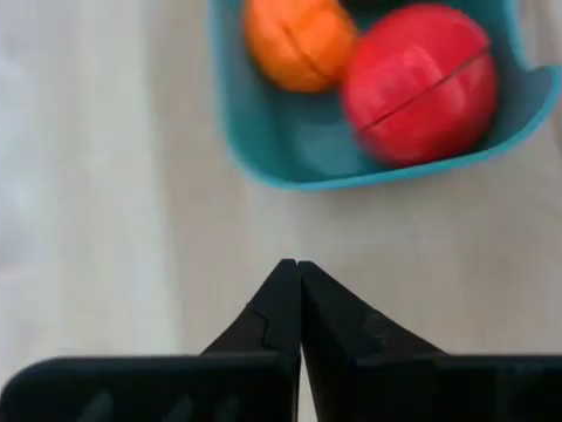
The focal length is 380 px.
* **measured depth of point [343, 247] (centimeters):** 17.1
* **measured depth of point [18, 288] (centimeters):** 21.3
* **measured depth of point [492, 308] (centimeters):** 15.4
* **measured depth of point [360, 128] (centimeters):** 13.2
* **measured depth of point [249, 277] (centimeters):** 18.0
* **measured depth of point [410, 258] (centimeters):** 16.4
